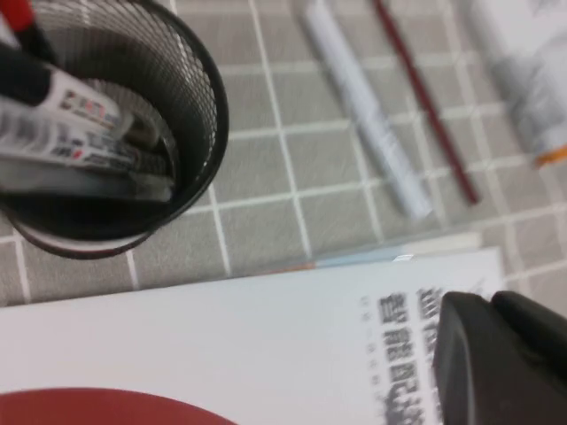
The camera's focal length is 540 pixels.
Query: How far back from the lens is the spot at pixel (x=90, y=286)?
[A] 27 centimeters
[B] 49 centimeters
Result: [A]
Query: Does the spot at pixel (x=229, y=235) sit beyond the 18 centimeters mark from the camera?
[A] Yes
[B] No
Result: [A]
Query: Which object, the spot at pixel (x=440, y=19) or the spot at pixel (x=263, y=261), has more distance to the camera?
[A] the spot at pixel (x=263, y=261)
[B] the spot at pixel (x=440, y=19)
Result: [B]
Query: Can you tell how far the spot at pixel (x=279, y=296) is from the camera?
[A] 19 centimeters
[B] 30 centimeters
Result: [B]
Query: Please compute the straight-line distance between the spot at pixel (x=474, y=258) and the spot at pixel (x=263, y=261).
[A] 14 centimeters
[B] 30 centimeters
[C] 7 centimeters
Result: [A]
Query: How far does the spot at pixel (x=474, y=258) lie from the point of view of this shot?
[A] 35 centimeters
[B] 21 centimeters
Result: [A]
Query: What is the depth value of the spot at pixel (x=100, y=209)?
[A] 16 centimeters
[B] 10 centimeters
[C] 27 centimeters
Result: [C]
